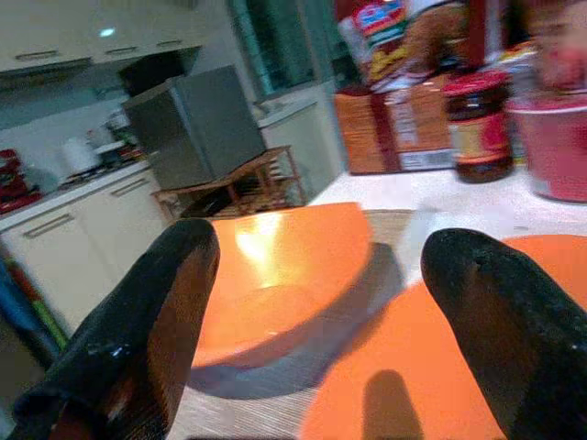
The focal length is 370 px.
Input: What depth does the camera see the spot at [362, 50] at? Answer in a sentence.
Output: From the lens, the spot at [362, 50] is about 46.3 centimeters away.
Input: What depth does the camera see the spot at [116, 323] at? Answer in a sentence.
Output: From the lens, the spot at [116, 323] is about 6.0 centimeters away.
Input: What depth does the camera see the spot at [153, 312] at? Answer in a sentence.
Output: From the lens, the spot at [153, 312] is about 6.3 centimeters away.
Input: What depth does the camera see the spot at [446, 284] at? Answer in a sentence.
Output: From the lens, the spot at [446, 284] is about 9.0 centimeters away.
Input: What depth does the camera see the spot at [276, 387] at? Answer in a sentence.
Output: From the lens, the spot at [276, 387] is about 20.8 centimeters away.
